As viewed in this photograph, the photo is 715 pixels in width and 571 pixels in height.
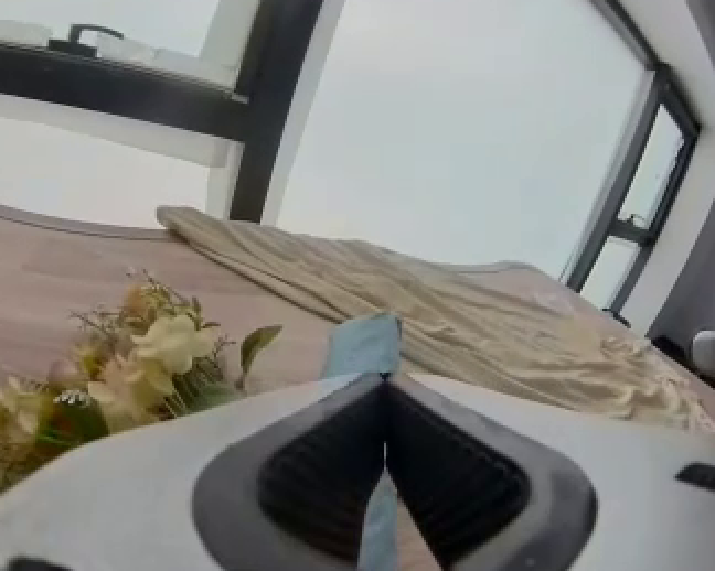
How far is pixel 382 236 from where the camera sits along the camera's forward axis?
104.7cm

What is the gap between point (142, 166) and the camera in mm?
669

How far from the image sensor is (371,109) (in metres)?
0.797

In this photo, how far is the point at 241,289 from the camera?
1.314 feet

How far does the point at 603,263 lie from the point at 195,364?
7.356 ft

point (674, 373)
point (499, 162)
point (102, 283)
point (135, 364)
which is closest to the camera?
point (135, 364)

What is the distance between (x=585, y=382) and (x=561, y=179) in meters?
1.168

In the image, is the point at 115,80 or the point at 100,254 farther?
the point at 115,80

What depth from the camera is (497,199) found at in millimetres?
1149

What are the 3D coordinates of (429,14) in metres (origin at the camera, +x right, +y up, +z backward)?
(0.188, 0.718, -0.689)

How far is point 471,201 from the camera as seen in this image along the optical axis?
43.42 inches

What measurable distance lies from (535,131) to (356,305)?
1076 millimetres

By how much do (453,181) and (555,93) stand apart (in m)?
0.555

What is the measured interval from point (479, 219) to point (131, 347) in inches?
46.27

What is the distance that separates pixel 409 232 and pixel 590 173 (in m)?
1.008

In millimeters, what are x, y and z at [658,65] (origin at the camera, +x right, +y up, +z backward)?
(1488, 1001, -1025)

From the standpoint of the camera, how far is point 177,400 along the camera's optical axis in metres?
0.204

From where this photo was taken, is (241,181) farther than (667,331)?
No

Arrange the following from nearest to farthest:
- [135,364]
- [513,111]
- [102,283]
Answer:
1. [135,364]
2. [102,283]
3. [513,111]

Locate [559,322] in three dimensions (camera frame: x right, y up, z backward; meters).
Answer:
(0.365, -0.081, -0.560)

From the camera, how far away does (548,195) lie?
1.251 metres

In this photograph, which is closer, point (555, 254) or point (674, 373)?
point (674, 373)

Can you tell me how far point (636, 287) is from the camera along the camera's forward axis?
6.476ft
